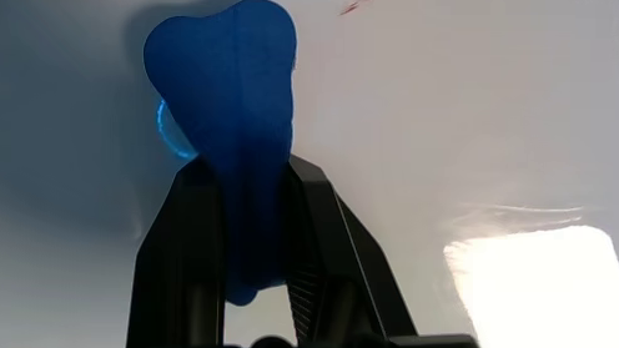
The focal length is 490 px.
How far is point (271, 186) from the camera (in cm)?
12.8
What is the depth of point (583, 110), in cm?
15.1
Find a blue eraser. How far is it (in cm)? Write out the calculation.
Location: (232, 86)
Opposite edges: (213, 16), (270, 285)
Size in the image = √((270 - 213)² + (285 - 16)²) = 275 px
True size ≈ 7.2 cm
Depth = focal length × true size / size in the image = 490 × 7.2 / 275 = 12.8 cm
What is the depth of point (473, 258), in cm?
16.5
